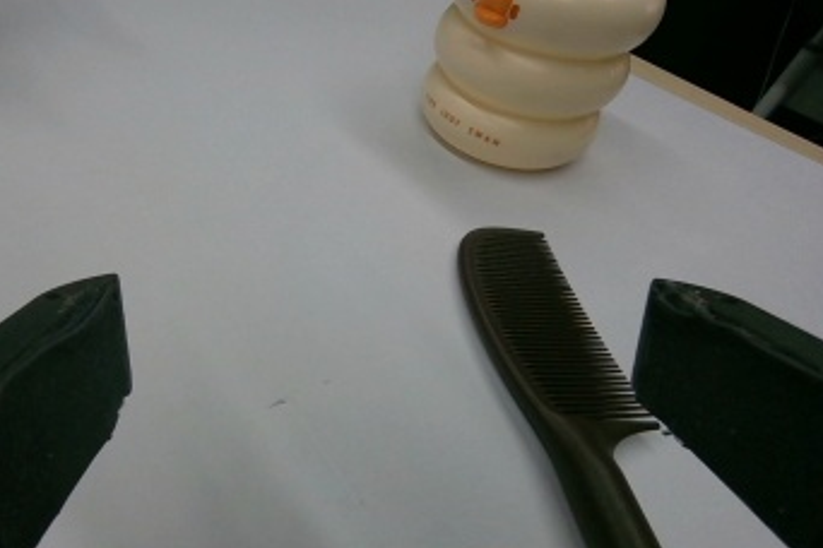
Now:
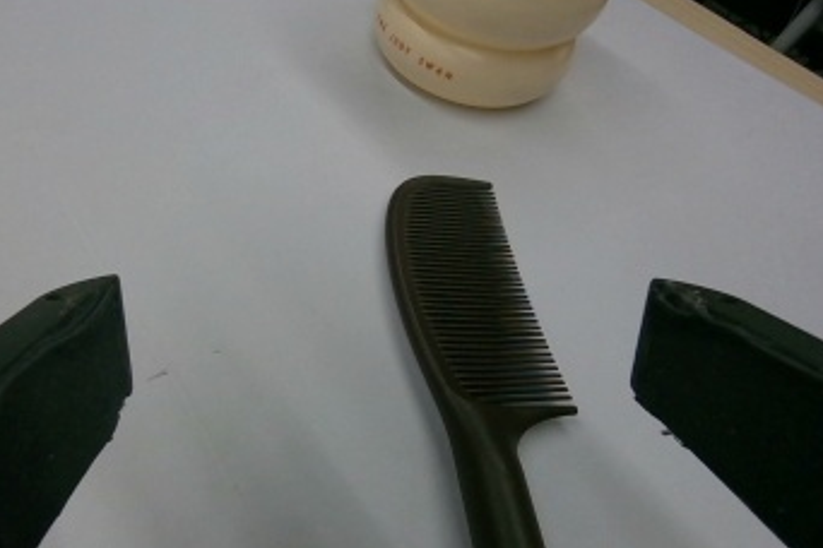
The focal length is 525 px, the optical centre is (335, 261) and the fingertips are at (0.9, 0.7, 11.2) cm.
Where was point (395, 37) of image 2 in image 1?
[446, 111]
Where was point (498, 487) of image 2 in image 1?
[606, 491]
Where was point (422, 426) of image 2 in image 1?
[520, 444]
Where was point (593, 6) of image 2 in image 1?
[614, 83]
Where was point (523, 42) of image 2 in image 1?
[556, 112]
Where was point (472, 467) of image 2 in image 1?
[577, 475]
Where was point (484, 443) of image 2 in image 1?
[584, 453]
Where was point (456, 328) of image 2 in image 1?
[538, 355]
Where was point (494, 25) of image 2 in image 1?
[531, 98]
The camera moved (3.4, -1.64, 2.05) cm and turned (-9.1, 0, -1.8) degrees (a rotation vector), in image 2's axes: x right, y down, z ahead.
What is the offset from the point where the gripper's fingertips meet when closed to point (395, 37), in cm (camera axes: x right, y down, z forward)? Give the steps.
Match in image 1: (446, 111)
Lens distortion: small
Corrected for the turn = (446, 111) rotated by (9.1, 0, 1.8) degrees = (459, 20)
Disparity in x = 459 - 395 = 64 px
Pixels from centre = 459 - 335 = 124 px
Depth = (focal length * move right - pixels from centre * move ahead) / disparity = (525 * 3.4 - 124 * 2.05) / 64 = (1785 - 254.2) / 64 = 1530.8 / 64 = 23.9 cm
Right of the camera = (x - centre x) * depth / focal length = (395 - 335) * 23.9 / 525 = 2.7 cm
Down from the camera = (y - centre y) * depth / focal length = (37 - 261) * 23.9 / 525 = -10.2 cm
Offset = (right, down, depth) - fingertips = (2.7, -10.2, 23.9) - (0.9, 0.7, 11.2) = (1.8, -10.9, 12.7) cm
Would closing now pinch that exact spot? no
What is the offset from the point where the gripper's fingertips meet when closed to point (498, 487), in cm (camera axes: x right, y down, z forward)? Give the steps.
Match in image 1: (606, 491)
Lens distortion: small
Corrected for the turn = (606, 491) rotated by (9.1, 0, 1.8) degrees = (585, 405)
Disparity in x = 585 - 498 = 87 px
Pixels from centre = 585 - 335 = 250 px
Depth = (focal length * move right - pixels from centre * move ahead) / disparity = (525 * 3.4 - 250 * 2.05) / 87 = (1785 - 512.5) / 87 = 1272.5 / 87 = 14.6 cm
Right of the camera = (x - centre x) * depth / focal length = (498 - 335) * 14.6 / 525 = 4.5 cm
Down from the camera = (y - centre y) * depth / focal length = (487 - 261) * 14.6 / 525 = 6.3 cm
Offset = (right, down, depth) - fingertips = (4.5, 6.3, 14.6) - (0.9, 0.7, 11.2) = (3.6, 5.6, 3.4) cm
Would closing now pinch that exact spot? no
